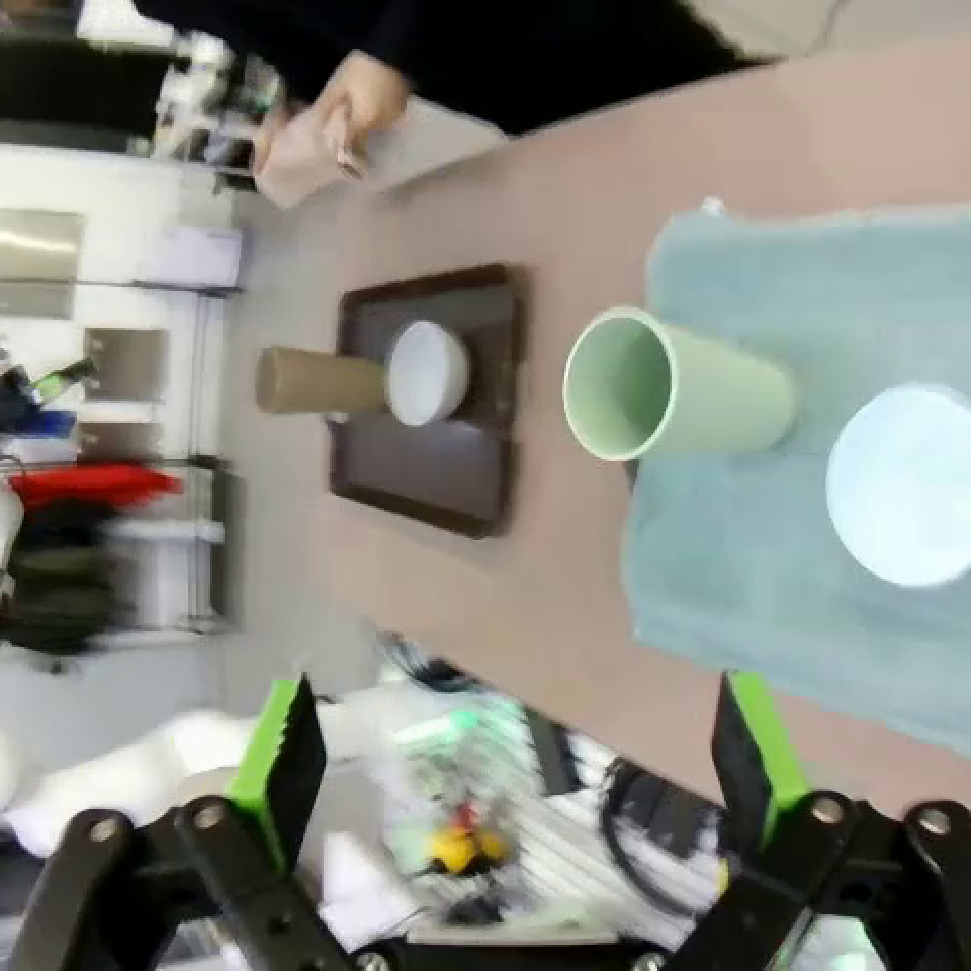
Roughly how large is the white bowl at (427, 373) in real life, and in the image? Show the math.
Real size ~ 10.6 cm
Opposite edges: (428, 322), (428, 421)
Size in pixels = 421 - 322 = 99 px
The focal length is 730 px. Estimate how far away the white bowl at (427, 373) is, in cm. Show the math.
Distance from the camera = focal length * real size / size in pixels = 730 * 10.6 / 99 = 78.2 cm
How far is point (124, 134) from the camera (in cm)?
339.5
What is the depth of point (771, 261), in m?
0.495
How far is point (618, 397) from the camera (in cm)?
46.7
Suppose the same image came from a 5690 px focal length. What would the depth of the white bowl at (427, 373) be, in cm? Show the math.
Distance from the camera = focal length * real size / size in pixels = 5690 * 10.6 / 99 = 609.2 cm
